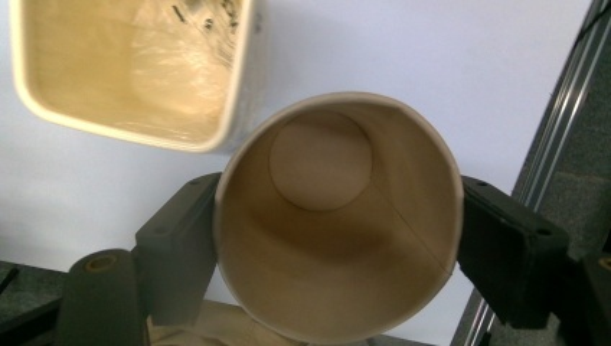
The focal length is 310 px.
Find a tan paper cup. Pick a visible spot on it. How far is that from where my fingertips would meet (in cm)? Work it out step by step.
Where the fingertips would meet: at (329, 191), depth ≈ 11.2 cm
Tan paper cup: at (337, 212), depth ≈ 15.4 cm
Ahead = object depth - fingertip depth = 15.4 - 11.2 = 4.2 cm
Right of the fingertips ≈ 0.7 cm
Down from the fingertips ≈ 1.3 cm
Distance = √(ahead² + right² + down²) = √(4.2² + 0.7² + 1.3²) = 4.5 cm
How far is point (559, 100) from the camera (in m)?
1.058
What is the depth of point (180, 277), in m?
0.065
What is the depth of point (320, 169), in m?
0.154
